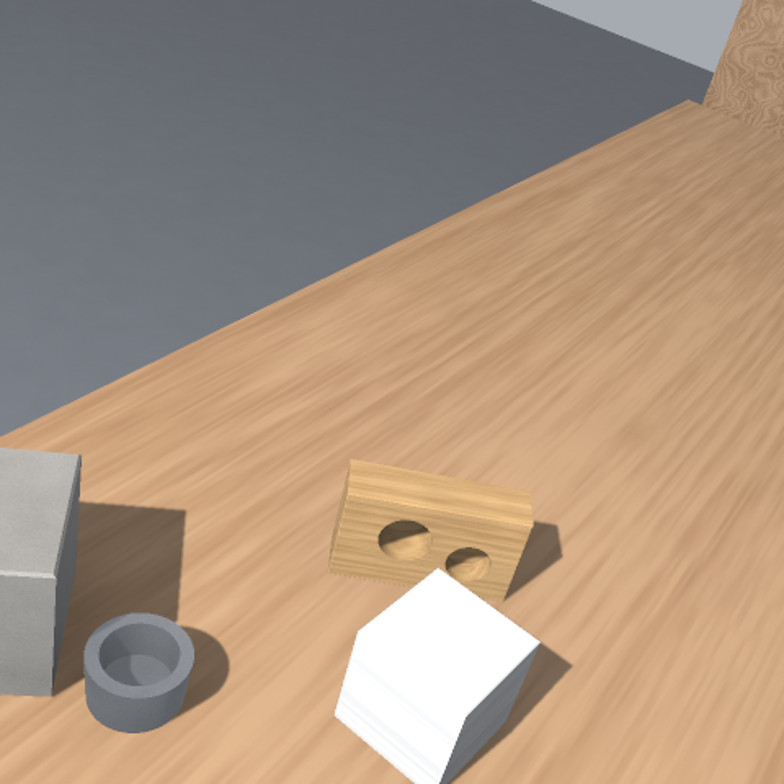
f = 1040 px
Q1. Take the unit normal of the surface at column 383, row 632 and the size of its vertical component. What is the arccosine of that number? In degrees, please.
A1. approx. 0°

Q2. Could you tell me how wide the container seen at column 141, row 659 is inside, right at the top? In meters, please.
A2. approx. 0.027 m

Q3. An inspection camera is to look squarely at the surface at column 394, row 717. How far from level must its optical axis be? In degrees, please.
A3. approx. 0°

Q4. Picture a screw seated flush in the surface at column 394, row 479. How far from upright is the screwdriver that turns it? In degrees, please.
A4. approx. 0°

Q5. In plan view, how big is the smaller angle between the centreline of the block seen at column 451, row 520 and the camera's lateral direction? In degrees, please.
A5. approx. 1°

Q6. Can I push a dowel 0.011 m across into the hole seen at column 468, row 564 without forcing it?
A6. yes

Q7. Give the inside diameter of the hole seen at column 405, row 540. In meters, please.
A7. approx. 0.022 m

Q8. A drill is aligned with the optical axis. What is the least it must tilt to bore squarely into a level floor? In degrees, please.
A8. approx. 56°

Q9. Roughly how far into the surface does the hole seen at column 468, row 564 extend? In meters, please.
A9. approx. 0.010 m

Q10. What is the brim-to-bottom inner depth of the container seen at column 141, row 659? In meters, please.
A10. approx. 0.015 m

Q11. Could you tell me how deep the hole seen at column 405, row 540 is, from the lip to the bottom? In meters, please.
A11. approx. 0.018 m

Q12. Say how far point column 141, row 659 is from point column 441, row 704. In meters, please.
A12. approx. 0.111 m

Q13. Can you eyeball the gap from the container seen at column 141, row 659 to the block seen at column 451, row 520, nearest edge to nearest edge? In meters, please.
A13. approx. 0.078 m

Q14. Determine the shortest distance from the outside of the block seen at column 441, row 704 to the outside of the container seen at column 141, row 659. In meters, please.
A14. approx. 0.052 m

